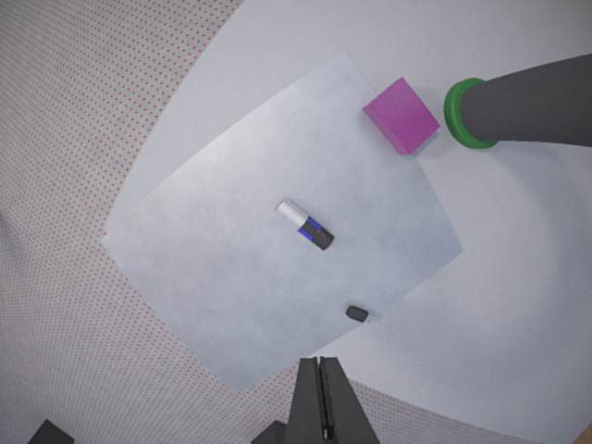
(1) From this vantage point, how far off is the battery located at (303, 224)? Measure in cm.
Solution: 31.8 cm
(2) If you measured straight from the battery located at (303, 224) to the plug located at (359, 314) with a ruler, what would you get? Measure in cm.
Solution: 13.9 cm
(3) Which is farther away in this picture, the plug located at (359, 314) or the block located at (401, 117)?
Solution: the plug
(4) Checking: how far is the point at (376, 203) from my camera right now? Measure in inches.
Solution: 13.3 in
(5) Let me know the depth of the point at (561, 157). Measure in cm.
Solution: 33.2 cm
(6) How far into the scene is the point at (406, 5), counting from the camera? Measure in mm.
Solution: 286 mm
